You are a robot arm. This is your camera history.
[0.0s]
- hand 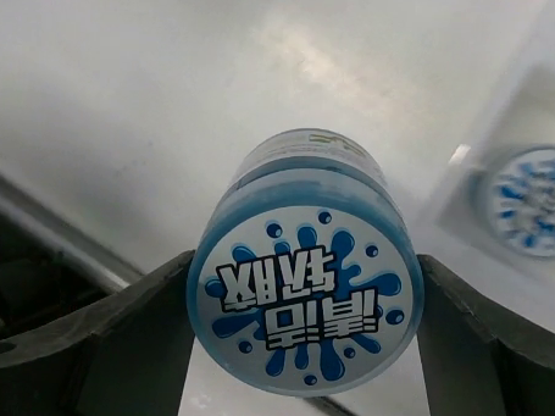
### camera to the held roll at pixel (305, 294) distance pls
roughly 0.125 m

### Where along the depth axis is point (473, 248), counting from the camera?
roughly 0.254 m

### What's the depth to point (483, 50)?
roughly 0.308 m

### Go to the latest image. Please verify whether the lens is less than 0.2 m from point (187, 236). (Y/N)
N

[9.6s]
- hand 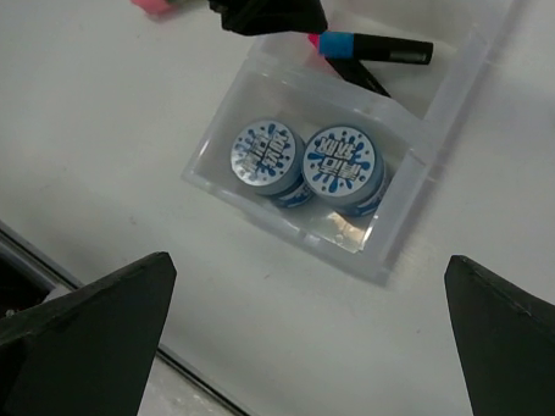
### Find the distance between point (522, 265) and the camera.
roughly 0.377 m

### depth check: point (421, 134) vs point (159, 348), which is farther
point (159, 348)

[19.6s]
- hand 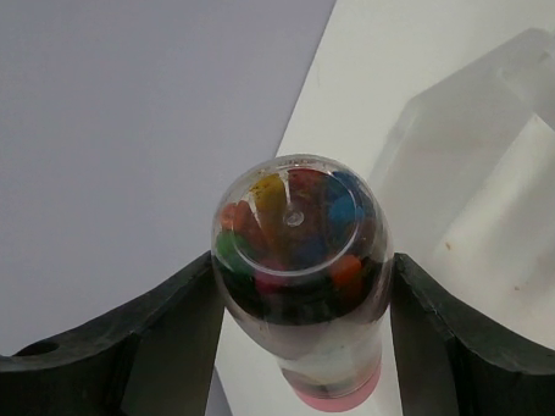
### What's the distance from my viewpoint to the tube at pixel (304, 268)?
roughly 0.113 m

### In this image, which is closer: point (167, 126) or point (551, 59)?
point (551, 59)

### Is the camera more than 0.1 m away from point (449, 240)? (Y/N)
Y

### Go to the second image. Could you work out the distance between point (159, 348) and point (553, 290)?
roughly 0.360 m

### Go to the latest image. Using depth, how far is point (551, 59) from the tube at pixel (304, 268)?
roughly 0.150 m

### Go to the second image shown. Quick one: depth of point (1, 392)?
roughly 0.079 m

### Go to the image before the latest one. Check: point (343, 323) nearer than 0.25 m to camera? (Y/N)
N

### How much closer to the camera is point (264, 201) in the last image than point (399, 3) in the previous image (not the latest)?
0.294 m

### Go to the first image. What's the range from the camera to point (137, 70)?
roughly 0.375 m

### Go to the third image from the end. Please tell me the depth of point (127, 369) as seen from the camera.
roughly 0.097 m

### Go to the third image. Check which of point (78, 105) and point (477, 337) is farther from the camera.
point (78, 105)

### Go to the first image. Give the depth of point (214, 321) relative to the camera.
roughly 0.130 m

